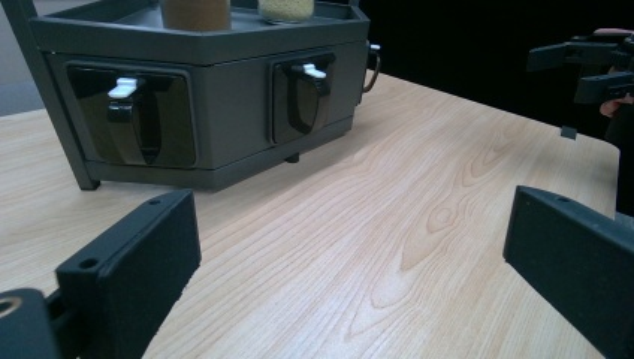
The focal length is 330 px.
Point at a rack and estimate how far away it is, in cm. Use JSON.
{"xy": [225, 112], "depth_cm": 28.4}
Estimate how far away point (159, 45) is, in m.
0.241
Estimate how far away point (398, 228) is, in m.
0.304
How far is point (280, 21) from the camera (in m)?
0.392
